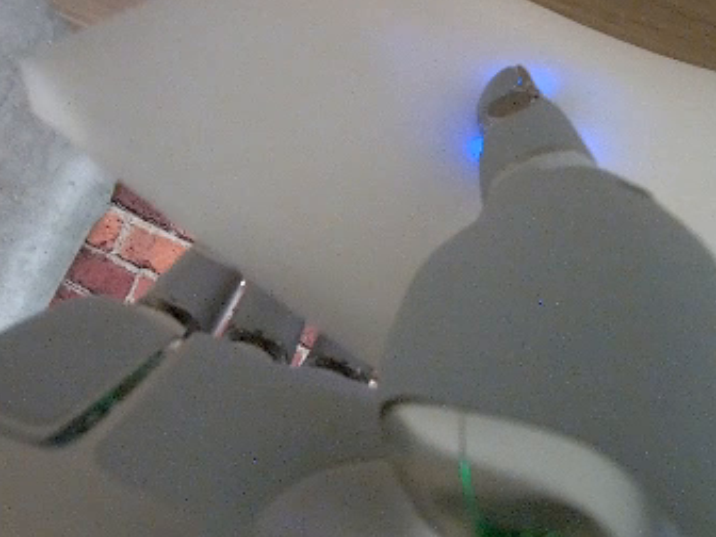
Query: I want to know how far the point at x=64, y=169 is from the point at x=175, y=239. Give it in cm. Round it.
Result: 22 cm.
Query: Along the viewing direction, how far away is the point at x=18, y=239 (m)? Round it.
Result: 0.78 m.
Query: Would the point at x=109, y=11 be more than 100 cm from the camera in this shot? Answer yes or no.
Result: No.
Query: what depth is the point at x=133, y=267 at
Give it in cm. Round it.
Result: 79 cm.
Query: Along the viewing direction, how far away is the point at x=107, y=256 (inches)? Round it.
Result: 31 in.
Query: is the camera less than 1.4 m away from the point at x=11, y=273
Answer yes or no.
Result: Yes.
